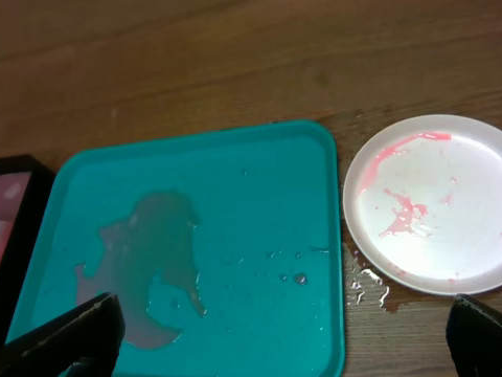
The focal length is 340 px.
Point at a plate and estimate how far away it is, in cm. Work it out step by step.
Pixel: (446, 202)
Opposite edges: (447, 115), (447, 294)
Span in pixels = 294 - 115 = 179 px
Actual span ~ 18.1 cm
Depth = focal length * actual span / span in pixels = 340 * 18.1 / 179 = 34.4 cm
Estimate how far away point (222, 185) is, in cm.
42.9
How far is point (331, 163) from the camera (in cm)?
39.0
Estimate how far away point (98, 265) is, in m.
0.433
